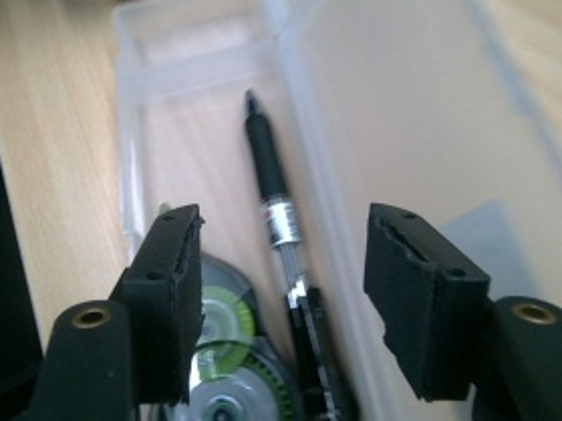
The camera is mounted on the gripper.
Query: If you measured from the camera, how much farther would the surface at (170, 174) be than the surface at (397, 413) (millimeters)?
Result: By about 41 mm.
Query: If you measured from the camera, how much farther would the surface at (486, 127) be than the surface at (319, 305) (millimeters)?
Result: By about 33 mm.
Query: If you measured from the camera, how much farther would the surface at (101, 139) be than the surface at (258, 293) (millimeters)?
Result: By about 33 mm.
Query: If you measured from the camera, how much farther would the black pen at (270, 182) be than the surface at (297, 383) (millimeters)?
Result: By about 29 mm.
